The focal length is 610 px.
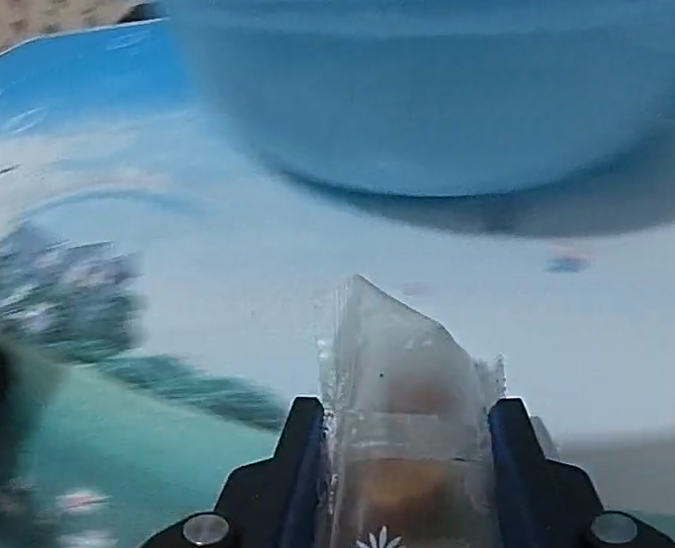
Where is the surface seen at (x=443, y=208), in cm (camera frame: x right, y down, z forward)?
(3.3, -2.1, 18.9)

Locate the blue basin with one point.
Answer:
(434, 52)

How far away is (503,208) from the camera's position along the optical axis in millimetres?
185

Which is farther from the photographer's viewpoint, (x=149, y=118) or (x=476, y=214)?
(x=149, y=118)

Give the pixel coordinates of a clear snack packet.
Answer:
(404, 467)

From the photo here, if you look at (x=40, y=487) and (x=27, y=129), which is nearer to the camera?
(x=40, y=487)

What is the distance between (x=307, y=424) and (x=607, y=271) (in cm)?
10.4

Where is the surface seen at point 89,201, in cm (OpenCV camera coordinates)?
(-9.8, -2.7, 22.3)

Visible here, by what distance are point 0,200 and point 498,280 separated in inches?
8.29

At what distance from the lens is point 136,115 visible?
0.862 ft

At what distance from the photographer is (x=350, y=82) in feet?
0.465

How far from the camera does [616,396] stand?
136mm

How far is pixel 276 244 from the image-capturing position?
0.190m

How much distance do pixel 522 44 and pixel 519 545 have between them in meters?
0.102

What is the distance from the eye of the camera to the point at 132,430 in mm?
152

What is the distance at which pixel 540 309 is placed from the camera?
0.158 m

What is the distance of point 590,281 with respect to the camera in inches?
6.34

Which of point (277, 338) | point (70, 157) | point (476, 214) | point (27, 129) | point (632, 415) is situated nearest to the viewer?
point (632, 415)

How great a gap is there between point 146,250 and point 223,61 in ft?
0.235
